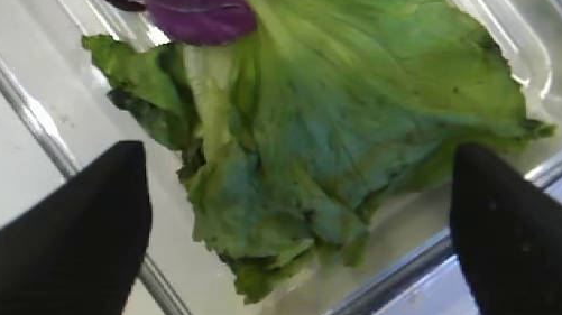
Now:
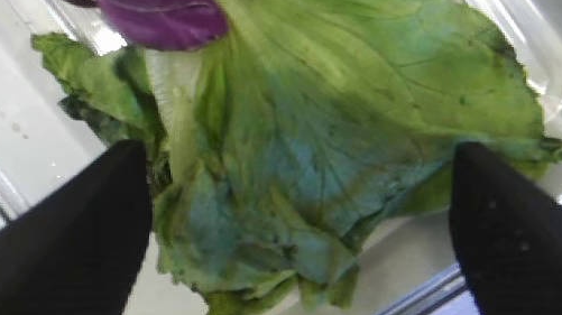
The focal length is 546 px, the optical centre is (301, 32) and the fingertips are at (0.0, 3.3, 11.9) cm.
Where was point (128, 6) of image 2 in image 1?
[172, 7]
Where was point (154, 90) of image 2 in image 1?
[190, 82]
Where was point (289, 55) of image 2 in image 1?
[308, 48]
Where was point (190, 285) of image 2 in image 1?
[221, 252]
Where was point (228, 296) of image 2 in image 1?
[253, 266]
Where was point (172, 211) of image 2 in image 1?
[206, 184]
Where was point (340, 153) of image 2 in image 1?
[351, 134]
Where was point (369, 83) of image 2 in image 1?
[375, 72]
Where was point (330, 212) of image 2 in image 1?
[343, 186]
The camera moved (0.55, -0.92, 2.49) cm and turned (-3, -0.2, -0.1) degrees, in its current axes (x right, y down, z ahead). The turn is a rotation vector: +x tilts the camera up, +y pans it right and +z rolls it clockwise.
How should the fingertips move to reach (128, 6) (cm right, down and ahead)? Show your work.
In image 1: (172, 7)
Lens distortion: small
With the camera's turn undone = (172, 7) rotated by (3, 0.2, 0.1) degrees = (174, -22)
Shift in x = 174 - 128 = 46 px
Pixels from centre = 174 - 301 = -127 px
Depth = (focal length × move right - pixels from centre × move ahead) / shift = (546 × 0.55 - (-127) × 2.49) / 46 = (300.3 - (-316.23)) / 46 = 616.53 / 46 = 13.4 cm
Right of the camera = (x - centre x) × depth / focal length = (128 - 301) × 13.4 / 546 = -4.2 cm
Down from the camera = (y - centre y) × depth / focal length = (6 - 32) × 13.4 / 546 = -0.6 cm
Offset = (right, down, depth) - fingertips = (-4.2, -0.6, 13.4) - (0.0, 3.3, 11.9) = (-4.2, -3.9, 1.5) cm
Would the fingertips close on that exact spot? no
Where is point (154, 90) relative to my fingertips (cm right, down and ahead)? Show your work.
In image 1: (190, 82)
Lens distortion: small
With the camera's turn undone = (190, 82) rotated by (3, 0.2, 0.1) degrees = (192, 53)
Shift in x = 192 - 154 = 38 px
Pixels from centre = 192 - 301 = -109 px
Depth = (focal length × move right - pixels from centre × move ahead) / shift = (546 × 0.55 - (-109) × 2.49) / 38 = (300.3 - (-271.41)) / 38 = 571.71 / 38 = 15.0 cm
Right of the camera = (x - centre x) × depth / focal length = (154 - 301) × 15.0 / 546 = -4.0 cm
Down from the camera = (y - centre y) × depth / focal length = (90 - 32) × 15.0 / 546 = 1.6 cm
Offset = (right, down, depth) - fingertips = (-4.0, 1.6, 15.0) - (0.0, 3.3, 11.9) = (-4.0, -1.7, 3.1) cm
Would the fingertips close on that exact spot? no
